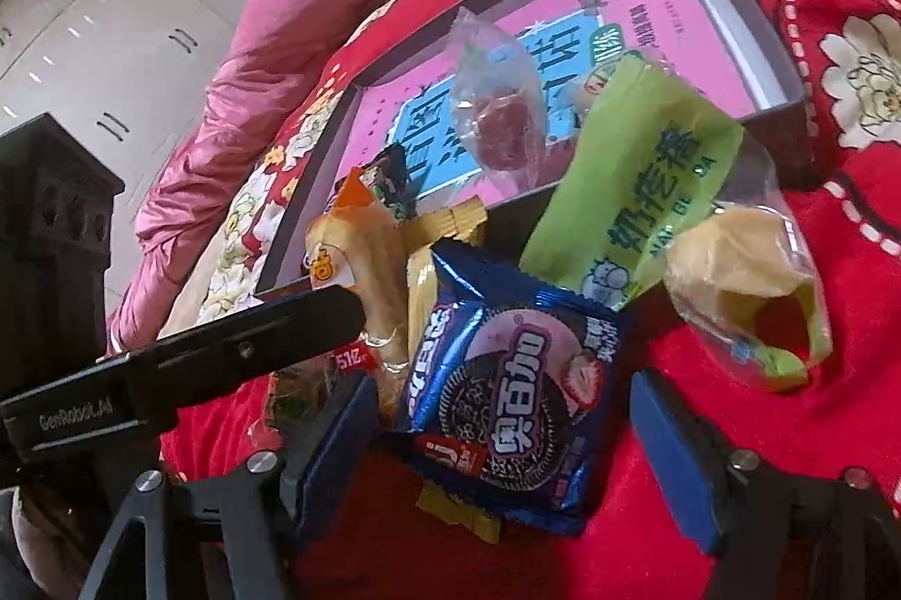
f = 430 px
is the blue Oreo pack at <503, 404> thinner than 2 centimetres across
No.
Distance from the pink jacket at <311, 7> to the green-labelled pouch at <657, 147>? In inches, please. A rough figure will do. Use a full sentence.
The actual distance between the green-labelled pouch at <657, 147> and the pink jacket at <311, 7> is close to 33 inches.
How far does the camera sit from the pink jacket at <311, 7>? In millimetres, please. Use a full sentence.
From where the picture was taken, the pink jacket at <311, 7> is about 656 millimetres away.
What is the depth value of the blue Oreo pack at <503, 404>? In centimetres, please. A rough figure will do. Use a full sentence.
The z-distance from the camera to the blue Oreo pack at <503, 404> is 11 centimetres.
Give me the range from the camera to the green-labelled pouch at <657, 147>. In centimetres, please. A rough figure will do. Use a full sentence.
From where the picture was taken, the green-labelled pouch at <657, 147> is about 10 centimetres away.
